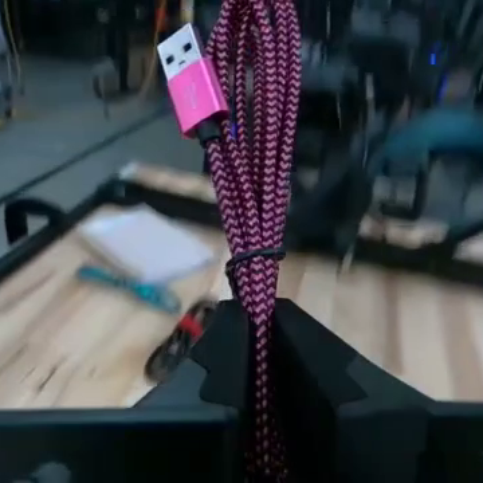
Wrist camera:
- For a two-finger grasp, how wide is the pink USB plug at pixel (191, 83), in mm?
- I'd put it at 13 mm.
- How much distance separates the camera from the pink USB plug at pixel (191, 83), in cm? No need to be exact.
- Looks like 11 cm.
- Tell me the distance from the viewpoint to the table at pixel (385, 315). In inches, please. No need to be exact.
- That's 22 in.
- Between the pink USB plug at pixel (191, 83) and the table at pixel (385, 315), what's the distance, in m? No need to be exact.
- 0.53 m
